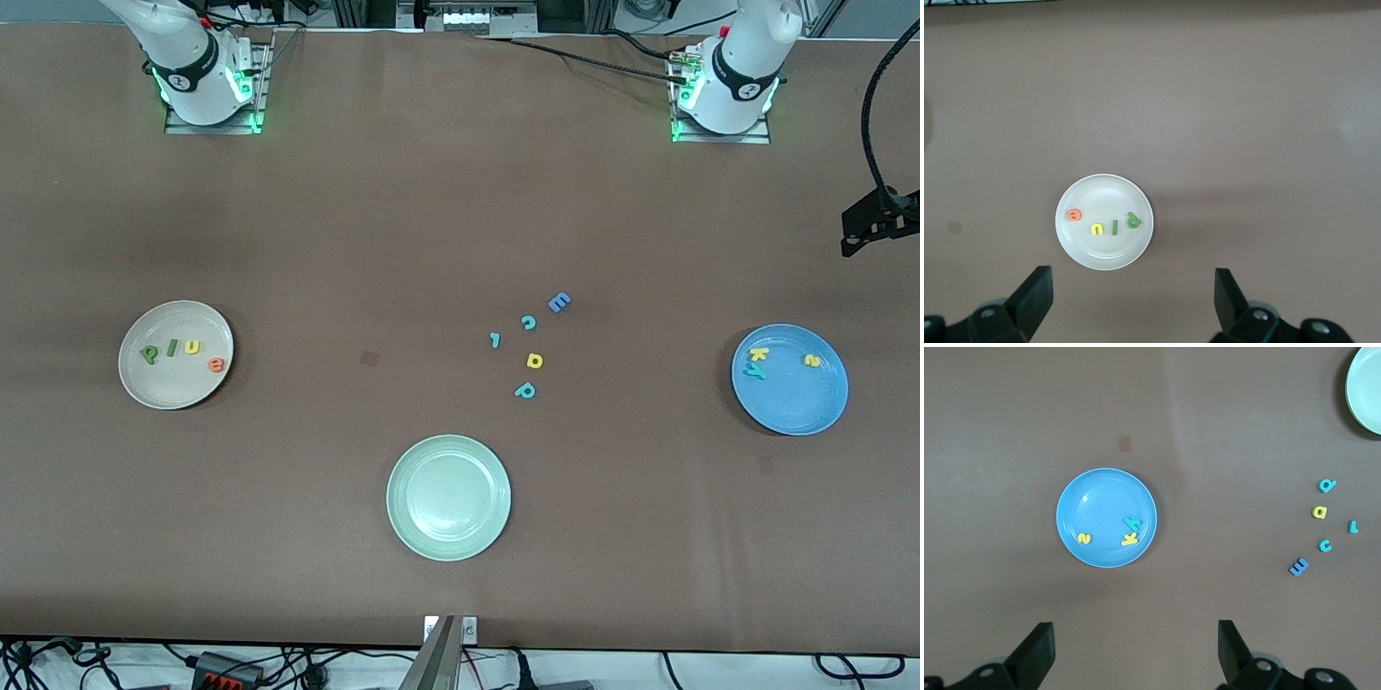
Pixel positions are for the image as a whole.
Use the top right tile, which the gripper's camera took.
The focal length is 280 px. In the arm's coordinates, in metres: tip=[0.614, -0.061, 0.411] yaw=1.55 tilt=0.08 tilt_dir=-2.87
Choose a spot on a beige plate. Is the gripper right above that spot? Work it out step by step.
Beige plate: pixel (1105, 252)
Spot straight below the gripper: (1152, 194)
Error right in the image ≈ -0.100 m
Error up in the image ≈ -0.121 m
Image right, in the arm's axes = (cos(yaw), sin(yaw)) = (cos(1.55), sin(1.55)) = (0.021, 1.000)
Image up, in the arm's axes = (-sin(yaw), cos(yaw)) = (-1.000, 0.021)
Move = error right · image right + error up · image up = -0.100 · (0.021, 1.000) + (-0.121) · (-1.000, 0.021) = (0.119, -0.103) m
New position = tip + move = (0.614, -0.061) + (0.119, -0.103) = (0.733, -0.164) m
Length of the move = √(0.119² + (-0.103)²) = 0.157 m
Lined up (within 0.02 m)? 0.157 ≥ 0.02, so no
